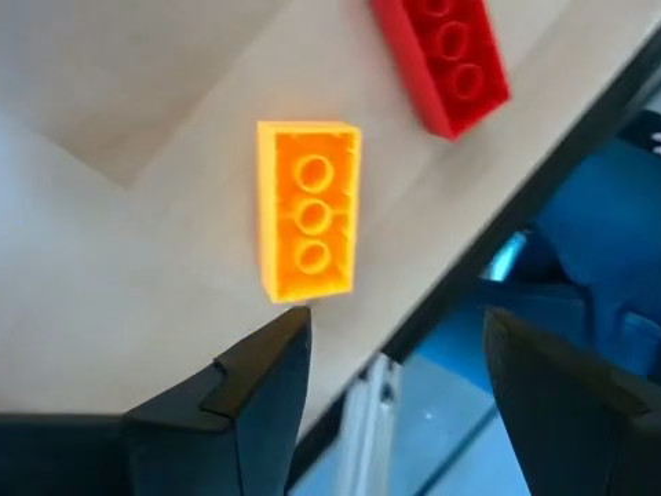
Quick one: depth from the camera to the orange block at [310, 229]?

6.6 inches

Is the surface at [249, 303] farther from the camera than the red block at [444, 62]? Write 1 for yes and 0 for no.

1

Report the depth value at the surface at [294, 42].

6.4 inches

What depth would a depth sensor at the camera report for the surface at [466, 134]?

8.1 inches

